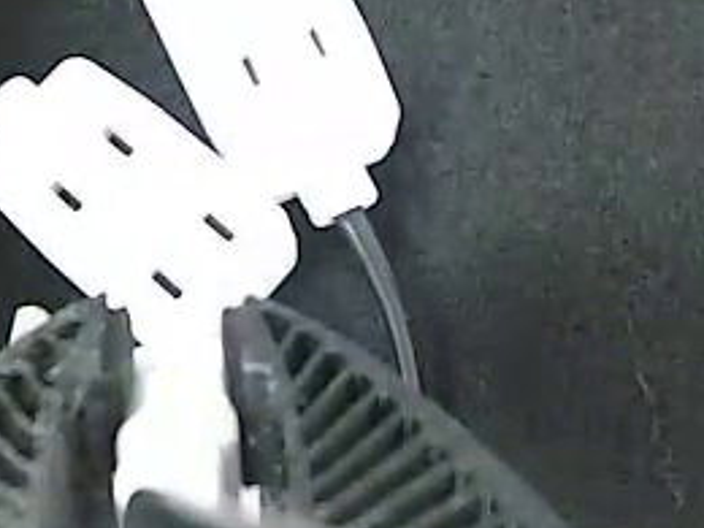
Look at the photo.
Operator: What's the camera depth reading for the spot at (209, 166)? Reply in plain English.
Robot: That's 19.2 cm.
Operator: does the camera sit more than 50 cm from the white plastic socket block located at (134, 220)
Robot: No.
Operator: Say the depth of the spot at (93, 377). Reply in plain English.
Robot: The spot at (93, 377) sits about 11.7 cm away.
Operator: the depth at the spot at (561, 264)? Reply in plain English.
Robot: 20.7 cm from the camera.
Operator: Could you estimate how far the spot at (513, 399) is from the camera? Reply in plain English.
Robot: I'd estimate 20.2 cm.
